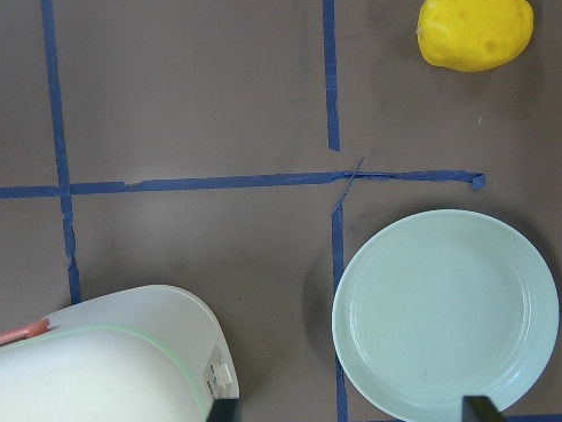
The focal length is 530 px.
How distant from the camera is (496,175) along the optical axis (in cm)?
46.3

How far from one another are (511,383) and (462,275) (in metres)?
0.111

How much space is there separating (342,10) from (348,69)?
0.160 feet

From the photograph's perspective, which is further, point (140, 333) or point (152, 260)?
point (152, 260)

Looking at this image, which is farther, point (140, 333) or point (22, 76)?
point (22, 76)

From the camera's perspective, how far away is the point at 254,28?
463 mm

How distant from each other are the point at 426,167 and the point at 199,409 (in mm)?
277

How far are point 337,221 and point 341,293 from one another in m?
0.065

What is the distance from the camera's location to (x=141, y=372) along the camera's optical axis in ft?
1.059

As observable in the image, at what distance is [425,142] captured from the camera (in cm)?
46.4

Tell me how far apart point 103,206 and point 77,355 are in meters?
0.197

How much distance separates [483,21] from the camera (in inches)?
15.67

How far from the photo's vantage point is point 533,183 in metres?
0.461

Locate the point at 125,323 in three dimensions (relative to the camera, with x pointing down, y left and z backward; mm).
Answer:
(74, 102, -352)

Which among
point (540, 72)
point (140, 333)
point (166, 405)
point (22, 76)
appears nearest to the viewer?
point (166, 405)

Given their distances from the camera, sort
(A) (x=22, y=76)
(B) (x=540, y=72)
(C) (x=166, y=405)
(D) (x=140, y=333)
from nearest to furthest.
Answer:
1. (C) (x=166, y=405)
2. (D) (x=140, y=333)
3. (B) (x=540, y=72)
4. (A) (x=22, y=76)

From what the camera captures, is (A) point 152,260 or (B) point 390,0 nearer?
(B) point 390,0

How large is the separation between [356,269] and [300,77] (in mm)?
176

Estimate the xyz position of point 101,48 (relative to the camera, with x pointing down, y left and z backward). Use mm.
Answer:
(-141, 156, -475)

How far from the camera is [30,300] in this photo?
0.509 meters

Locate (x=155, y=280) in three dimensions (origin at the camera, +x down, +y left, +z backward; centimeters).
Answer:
(6.5, 11.6, -49.8)

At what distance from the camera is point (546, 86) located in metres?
0.450

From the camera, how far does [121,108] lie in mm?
480
